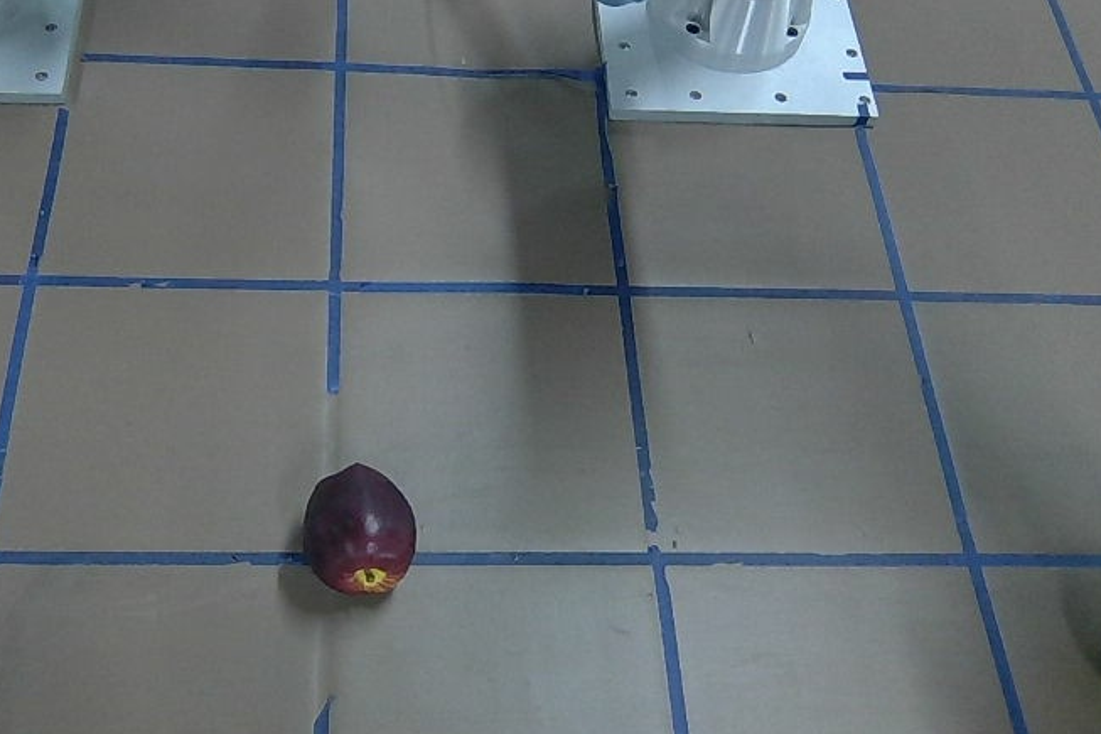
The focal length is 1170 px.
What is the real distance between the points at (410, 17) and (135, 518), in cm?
56.4
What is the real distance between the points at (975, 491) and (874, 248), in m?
0.234
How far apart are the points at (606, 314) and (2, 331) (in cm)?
48.8
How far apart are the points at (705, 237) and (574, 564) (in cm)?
33.0
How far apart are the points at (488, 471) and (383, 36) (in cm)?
46.0
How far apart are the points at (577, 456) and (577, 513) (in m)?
0.050
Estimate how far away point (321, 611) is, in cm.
83.3
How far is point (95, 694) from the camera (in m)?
0.798
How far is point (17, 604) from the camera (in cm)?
82.7
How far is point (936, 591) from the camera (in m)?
0.863
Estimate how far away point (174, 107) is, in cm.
105.4
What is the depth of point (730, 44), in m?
1.079
